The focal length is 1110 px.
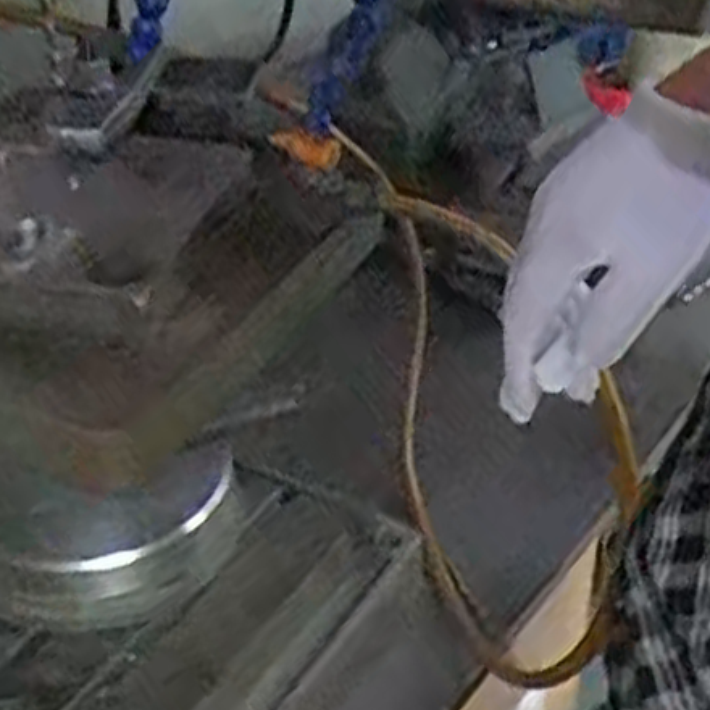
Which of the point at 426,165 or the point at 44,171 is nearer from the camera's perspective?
the point at 44,171

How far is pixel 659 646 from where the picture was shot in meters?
0.375

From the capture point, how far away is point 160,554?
669 millimetres

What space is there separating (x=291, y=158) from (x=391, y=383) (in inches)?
12.77

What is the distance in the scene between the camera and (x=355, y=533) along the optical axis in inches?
30.18

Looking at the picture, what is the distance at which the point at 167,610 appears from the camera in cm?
67.7

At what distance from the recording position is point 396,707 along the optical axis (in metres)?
0.700

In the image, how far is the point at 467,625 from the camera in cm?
75.3

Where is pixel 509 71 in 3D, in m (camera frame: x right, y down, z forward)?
(0.154, -0.282, 1.104)

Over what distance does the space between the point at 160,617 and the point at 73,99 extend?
307 millimetres

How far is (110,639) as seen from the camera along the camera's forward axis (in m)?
0.660

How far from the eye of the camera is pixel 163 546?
668mm

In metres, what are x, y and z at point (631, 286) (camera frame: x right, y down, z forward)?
(0.108, -0.027, 0.430)

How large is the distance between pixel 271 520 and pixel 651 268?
39.0 centimetres

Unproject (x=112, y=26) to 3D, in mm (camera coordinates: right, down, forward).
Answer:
(-248, -336, 1150)

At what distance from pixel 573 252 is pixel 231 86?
294mm

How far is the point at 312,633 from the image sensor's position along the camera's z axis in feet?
2.300

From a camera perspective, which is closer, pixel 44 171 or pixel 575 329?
pixel 575 329

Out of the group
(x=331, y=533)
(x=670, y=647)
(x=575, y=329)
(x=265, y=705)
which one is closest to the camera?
(x=670, y=647)

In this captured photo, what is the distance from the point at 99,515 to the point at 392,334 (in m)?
0.298

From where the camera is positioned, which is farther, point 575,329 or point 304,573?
point 304,573

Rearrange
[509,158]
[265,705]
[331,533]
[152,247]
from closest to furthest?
[152,247]
[265,705]
[331,533]
[509,158]

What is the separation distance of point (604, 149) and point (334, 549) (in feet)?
1.249
